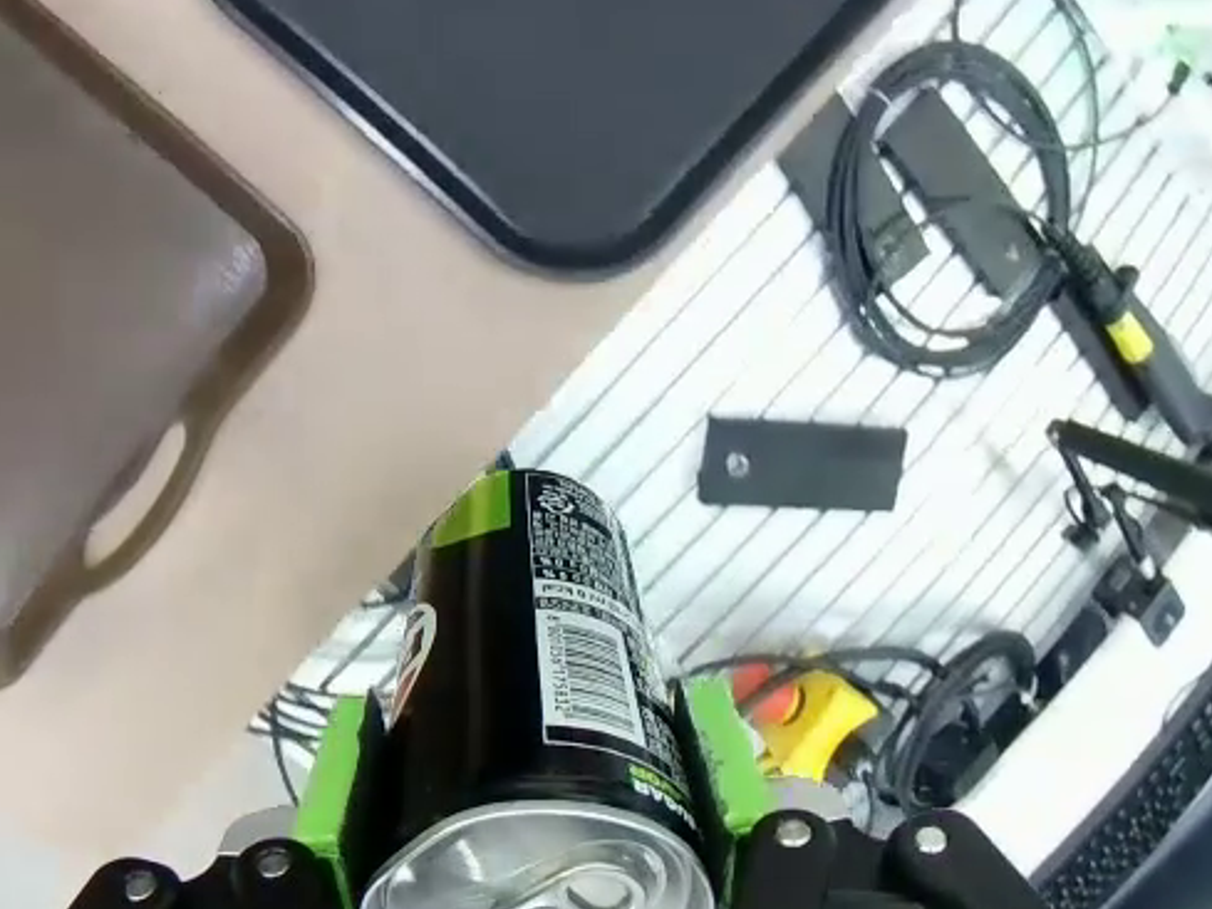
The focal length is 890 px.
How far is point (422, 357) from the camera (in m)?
0.400
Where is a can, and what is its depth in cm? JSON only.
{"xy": [541, 885], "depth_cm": 11.0}
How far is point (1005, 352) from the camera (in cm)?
59.8
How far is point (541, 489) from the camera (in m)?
0.186
